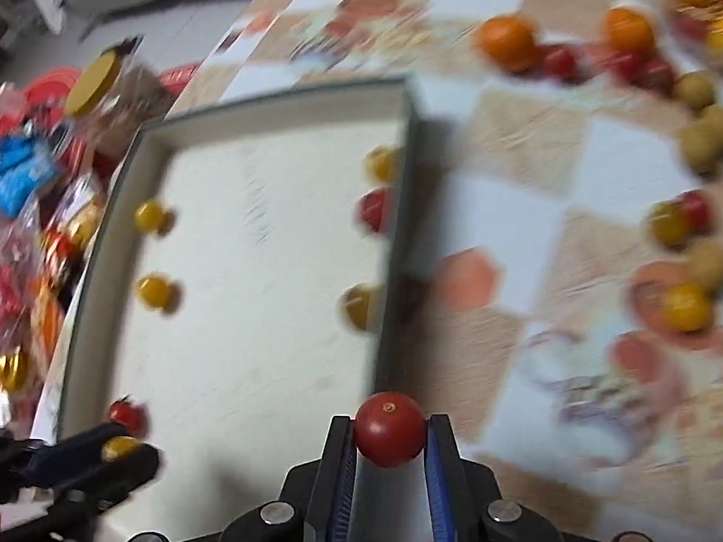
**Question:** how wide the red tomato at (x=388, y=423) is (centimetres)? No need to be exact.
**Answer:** 2

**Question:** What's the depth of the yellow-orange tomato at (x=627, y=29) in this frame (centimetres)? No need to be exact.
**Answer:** 18

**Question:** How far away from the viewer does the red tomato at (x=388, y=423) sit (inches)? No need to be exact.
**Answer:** 4

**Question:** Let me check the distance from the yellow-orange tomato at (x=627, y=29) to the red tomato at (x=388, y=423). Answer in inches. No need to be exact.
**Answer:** 10

